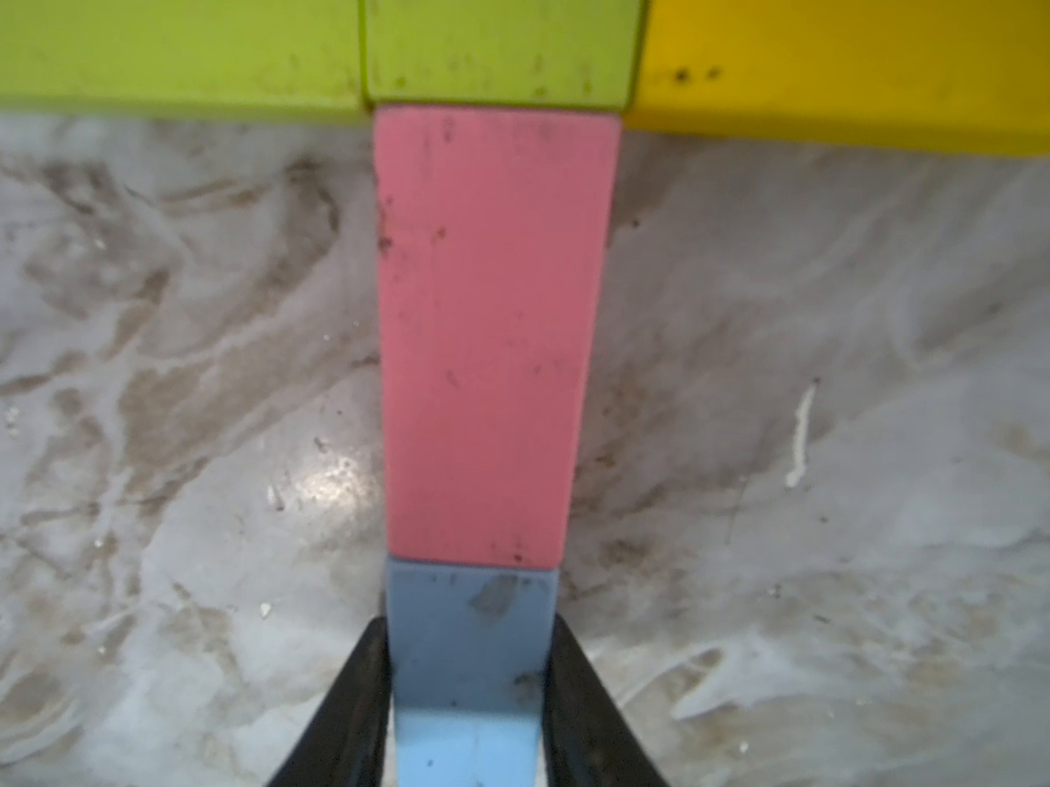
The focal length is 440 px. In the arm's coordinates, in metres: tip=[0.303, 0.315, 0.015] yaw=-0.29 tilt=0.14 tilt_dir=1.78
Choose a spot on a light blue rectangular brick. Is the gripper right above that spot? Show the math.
Light blue rectangular brick: pixel (470, 687)
Going straight down, the gripper lands at: (470, 641)
Error right in the picture ≈ 0.002 m
Error up in the picture ≈ 0.005 m (as if seen from straight overhead; perspective puts the point's pixel below the landing spot)
Picture right, in the arm's axes = (cos(yaw), sin(yaw)) = (cos(-0.29), sin(-0.29)) = (0.958, -0.286)
Picture up, in the arm's axes = (-sin(yaw), cos(yaw)) = (0.286, 0.958)
Move = error right × picture right + error up × picture up = 0.002 × (0.958, -0.286) + 0.005 × (0.286, 0.958) = (0.003, 0.004) m
Goal = tip + move = (0.303, 0.315) + (0.003, 0.004) = (0.306, 0.319) m
Length of the move = √(0.003² + 0.004²) = 0.005 m
Lined up (within 0.02 m)? 0.005 < 0.02, so yes
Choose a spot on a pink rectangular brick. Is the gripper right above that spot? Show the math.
Pink rectangular brick: pixel (487, 342)
Going straight down, the gripper lands at: (470, 641)
Error right in the picture ≈ 0.002 m
Error up in the picture ≈ 0.065 m
Picture right, in the arm's axes = (cos(yaw), sin(yaw)) = (cos(-0.29), sin(-0.29)) = (0.958, -0.286)
Picture up, in the arm's axes = (-sin(yaw), cos(yaw)) = (0.286, 0.958)
Move = error right × picture right + error up × picture up = 0.002 × (0.958, -0.286) + 0.065 × (0.286, 0.958) = (0.021, 0.062) m
Goal = tip + move = (0.303, 0.315) + (0.021, 0.062) = (0.324, 0.377) m
Length of the move = √(0.021² + 0.062²) = 0.065 m
Lined up (within 0.02 m)? 0.065 ≥ 0.02, so no
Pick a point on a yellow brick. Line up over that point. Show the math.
Yellow brick: pixel (869, 67)
Going straight down, the gripper lands at: (470, 641)
Error right in the picture ≈ 0.044 m
Error up in the picture ≈ 0.094 m
Picture right, in the arm's axes = (cos(yaw), sin(yaw)) = (cos(-0.29), sin(-0.29)) = (0.958, -0.286)
Picture up, in the arm's axes = (-sin(yaw), cos(yaw)) = (0.286, 0.958)
Move = error right × picture right + error up × picture up = 0.044 × (0.958, -0.286) + 0.094 × (0.286, 0.958) = (0.069, 0.077) m
Goal = tip + move = (0.303, 0.315) + (0.069, 0.077) = (0.372, 0.392) m
Length of the move = √(0.069² + 0.077²) = 0.103 m
Lined up to begin with (within 0.02 m)? 0.103 ≥ 0.02, so no
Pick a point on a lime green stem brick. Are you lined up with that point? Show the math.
Lime green stem brick: pixel (501, 54)
Going straight down, the gripper lands at: (470, 641)
Error right in the picture ≈ 0.004 m
Error up in the picture ≈ 0.095 m
Picture right, in the arm's axes = (cos(yaw), sin(yaw)) = (cos(-0.29), sin(-0.29)) = (0.958, -0.286)
Picture up, in the arm's axes = (-sin(yaw), cos(yaw)) = (0.286, 0.958)
Move = error right × picture right + error up × picture up = 0.004 × (0.958, -0.286) + 0.095 × (0.286, 0.958) = (0.031, 0.090) m
Goal = tip + move = (0.303, 0.315) + (0.031, 0.090) = (0.334, 0.405) m
Length of the move = √(0.031² + 0.090²) = 0.095 m
Lined up (within 0.02 m)? 0.095 ≥ 0.02, so no
